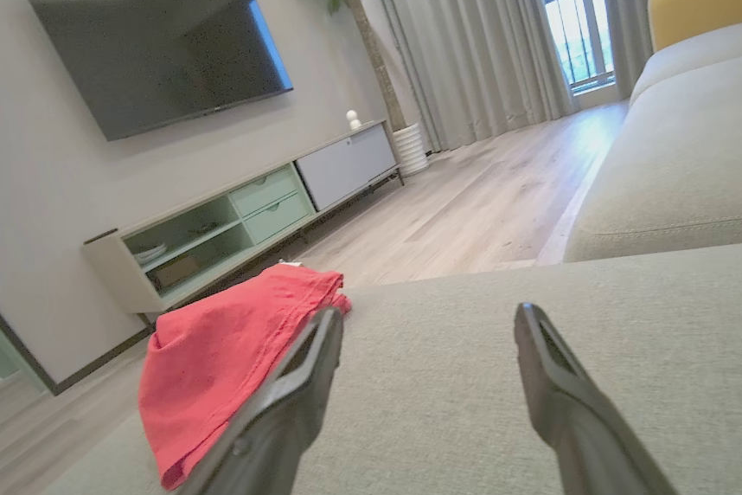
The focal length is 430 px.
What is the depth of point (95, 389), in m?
1.681
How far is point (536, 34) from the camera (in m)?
3.251
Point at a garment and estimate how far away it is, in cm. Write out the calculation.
Location: (223, 350)
Opposite edges: (143, 428), (301, 265)
Span in the image = sqrt((301 - 143)**2 + (428 - 265)**2) = 227 px
True span ~ 21.9 cm
Distance from the camera = focal length * true span / span in the image = 430 * 21.9 / 227 = 41.5 cm
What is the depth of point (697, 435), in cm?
19.8
